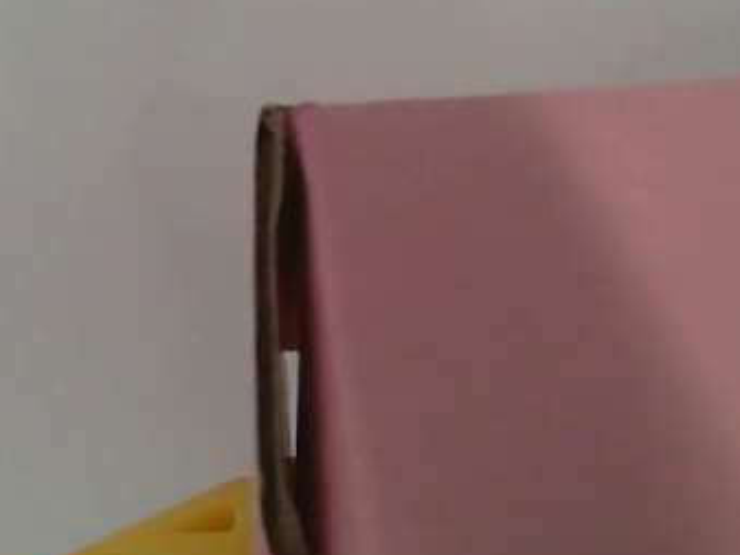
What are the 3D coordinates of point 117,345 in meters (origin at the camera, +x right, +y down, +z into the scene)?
(-0.093, 0.025, 0.313)

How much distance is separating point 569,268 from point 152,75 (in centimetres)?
25.4

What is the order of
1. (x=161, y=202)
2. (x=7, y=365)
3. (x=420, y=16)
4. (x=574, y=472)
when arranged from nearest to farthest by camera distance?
(x=574, y=472) < (x=420, y=16) < (x=161, y=202) < (x=7, y=365)

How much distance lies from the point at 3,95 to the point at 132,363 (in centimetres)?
11.5

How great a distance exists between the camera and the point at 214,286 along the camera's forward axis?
292 mm

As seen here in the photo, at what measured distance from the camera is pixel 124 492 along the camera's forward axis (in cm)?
32.3

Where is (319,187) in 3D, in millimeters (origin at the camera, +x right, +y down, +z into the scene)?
(-4, -7, 63)

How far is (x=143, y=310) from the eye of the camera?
306 millimetres

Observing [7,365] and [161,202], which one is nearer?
[161,202]

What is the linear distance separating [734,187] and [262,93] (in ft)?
0.732

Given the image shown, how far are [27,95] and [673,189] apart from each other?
0.973ft

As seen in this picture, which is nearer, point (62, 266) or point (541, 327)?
point (541, 327)

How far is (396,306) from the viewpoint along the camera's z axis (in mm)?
59

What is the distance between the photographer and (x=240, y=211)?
284mm

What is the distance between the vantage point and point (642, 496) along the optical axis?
0.055 meters

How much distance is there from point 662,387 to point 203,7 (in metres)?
0.250

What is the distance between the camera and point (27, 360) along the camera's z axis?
333 mm

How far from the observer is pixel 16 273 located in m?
0.328

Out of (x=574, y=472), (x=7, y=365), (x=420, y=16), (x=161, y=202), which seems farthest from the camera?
(x=7, y=365)

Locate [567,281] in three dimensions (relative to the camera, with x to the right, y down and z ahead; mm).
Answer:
(14, 0, 61)

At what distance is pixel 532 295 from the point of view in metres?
0.060

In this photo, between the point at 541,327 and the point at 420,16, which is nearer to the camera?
the point at 541,327

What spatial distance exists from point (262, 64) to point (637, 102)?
0.712 ft
